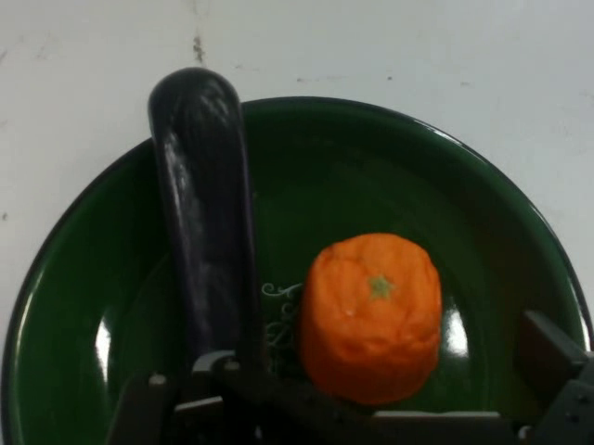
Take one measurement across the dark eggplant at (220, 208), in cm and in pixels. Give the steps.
Real size ≈ 3.3 cm
Edge pixels: (166, 217), (250, 204)
Size in the image = √((250 - 166)² + (217 - 204)²) = 85 px
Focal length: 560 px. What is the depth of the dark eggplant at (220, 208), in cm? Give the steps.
Distance from the camera = focal length · real size / size in the image = 560 · 3.3 / 85 = 21.7 cm
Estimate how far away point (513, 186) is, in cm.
23.6
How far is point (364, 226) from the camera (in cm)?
26.1
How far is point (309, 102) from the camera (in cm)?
26.0
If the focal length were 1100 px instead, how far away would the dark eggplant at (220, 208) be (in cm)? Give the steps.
Distance from the camera = focal length · real size / size in the image = 1100 · 3.3 / 85 = 42.7 cm
